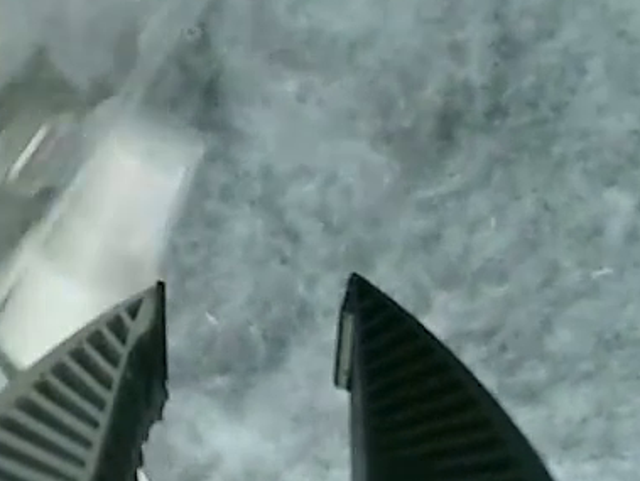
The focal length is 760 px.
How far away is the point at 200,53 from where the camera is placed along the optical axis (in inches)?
4.57

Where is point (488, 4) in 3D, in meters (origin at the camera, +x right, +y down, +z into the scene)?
(0.027, -0.038, 0.125)

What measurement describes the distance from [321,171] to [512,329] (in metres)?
0.056

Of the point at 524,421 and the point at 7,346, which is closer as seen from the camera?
the point at 7,346

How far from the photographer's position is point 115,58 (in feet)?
0.372

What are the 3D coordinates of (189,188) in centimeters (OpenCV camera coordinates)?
(-2.2, -0.9, 12.6)

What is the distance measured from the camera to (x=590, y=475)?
0.187 metres

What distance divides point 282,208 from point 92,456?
0.057 metres

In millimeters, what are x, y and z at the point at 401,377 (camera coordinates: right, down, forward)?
(11, 18, 105)

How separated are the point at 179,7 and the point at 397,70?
3.7 cm

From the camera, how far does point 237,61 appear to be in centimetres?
11.8

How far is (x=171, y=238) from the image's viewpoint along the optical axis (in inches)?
5.11

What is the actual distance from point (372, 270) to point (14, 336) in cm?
6.6

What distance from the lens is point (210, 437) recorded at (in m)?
0.153

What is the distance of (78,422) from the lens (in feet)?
0.313

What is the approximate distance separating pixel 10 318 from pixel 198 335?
34 mm

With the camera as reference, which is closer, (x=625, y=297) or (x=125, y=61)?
(x=125, y=61)

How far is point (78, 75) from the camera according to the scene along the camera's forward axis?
0.371 ft

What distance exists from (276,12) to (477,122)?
0.041 metres

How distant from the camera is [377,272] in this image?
14.4cm
